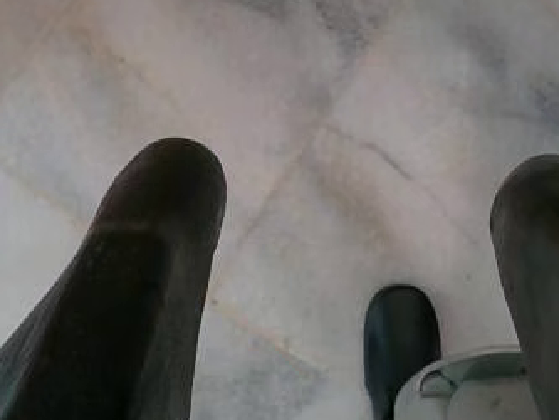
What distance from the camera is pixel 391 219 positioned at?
65.5 centimetres

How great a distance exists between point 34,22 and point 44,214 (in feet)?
0.623

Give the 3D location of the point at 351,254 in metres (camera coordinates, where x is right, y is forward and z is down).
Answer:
(0.069, 0.655, 0.041)

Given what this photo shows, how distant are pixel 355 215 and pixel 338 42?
17.1 cm

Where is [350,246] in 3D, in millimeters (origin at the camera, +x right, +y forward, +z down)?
(67, 655, 33)

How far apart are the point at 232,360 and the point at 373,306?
14.2 cm

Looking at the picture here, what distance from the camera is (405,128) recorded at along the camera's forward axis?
25.85 inches

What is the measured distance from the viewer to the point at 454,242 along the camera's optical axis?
2.142ft

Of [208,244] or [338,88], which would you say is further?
[338,88]

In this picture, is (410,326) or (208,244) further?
(410,326)

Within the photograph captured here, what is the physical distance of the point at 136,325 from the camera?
0.208 ft

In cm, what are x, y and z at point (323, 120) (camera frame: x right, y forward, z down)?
(4.2, 65.9, -8.9)

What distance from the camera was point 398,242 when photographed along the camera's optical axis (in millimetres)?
654

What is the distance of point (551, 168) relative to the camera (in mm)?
97

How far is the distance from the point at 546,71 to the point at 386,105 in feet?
0.537

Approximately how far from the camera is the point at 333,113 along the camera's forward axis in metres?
0.659

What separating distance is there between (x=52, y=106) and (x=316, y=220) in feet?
0.918

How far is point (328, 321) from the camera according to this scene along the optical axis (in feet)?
2.144

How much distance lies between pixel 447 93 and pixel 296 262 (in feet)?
0.729

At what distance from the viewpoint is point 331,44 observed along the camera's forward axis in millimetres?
660
